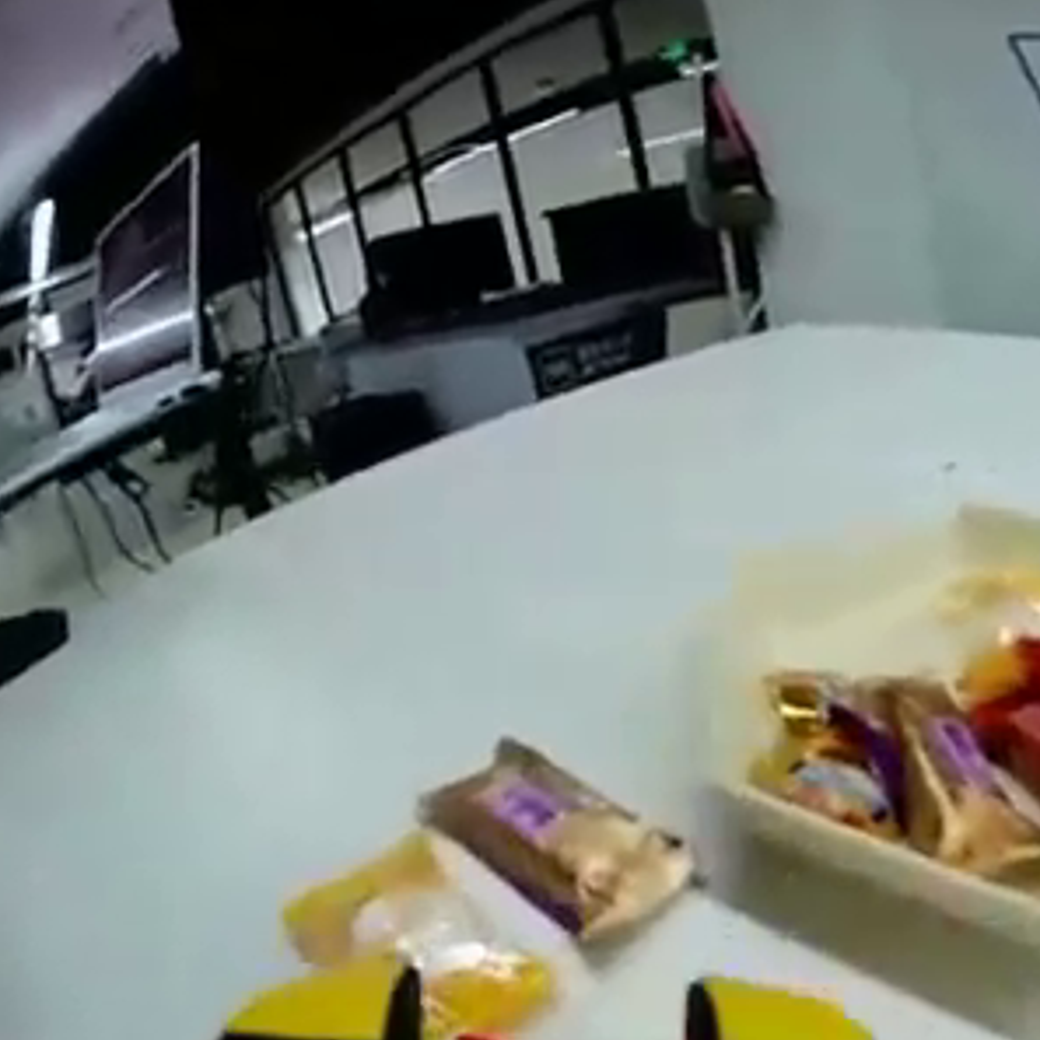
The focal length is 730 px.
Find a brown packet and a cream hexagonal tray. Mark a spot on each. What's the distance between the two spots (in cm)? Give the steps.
Brown packet: at (590, 863), depth ≈ 18.3 cm
Cream hexagonal tray: at (852, 607), depth ≈ 26.7 cm
Offset across the image ≈ 12.8 cm
Depth offset = 26.7 − 18.3 = 8.4 cm
Distance = √(offset across the image² + depth offset²) = √(12.8² + 8.4²) = 15.3 cm
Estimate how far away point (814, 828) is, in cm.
15.3
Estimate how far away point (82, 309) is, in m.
4.670
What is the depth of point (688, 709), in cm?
25.7
